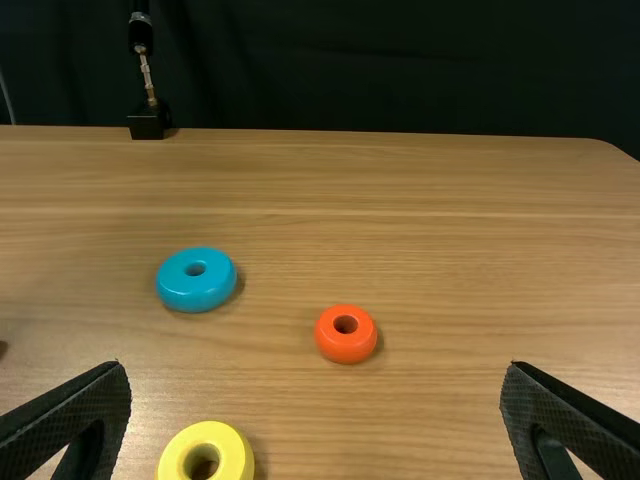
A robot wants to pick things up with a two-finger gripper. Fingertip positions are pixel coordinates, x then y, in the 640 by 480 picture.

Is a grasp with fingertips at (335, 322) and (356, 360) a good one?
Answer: No

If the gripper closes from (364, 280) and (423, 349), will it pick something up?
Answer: No

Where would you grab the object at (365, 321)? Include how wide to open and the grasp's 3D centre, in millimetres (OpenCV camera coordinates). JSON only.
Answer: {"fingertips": [[299, 335], [390, 347]], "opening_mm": 64, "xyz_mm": [22, 71, 275]}

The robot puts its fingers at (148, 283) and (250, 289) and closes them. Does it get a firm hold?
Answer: Yes

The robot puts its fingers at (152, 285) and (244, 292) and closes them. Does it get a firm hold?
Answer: Yes

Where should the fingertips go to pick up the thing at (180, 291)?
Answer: [[144, 297], [248, 274]]

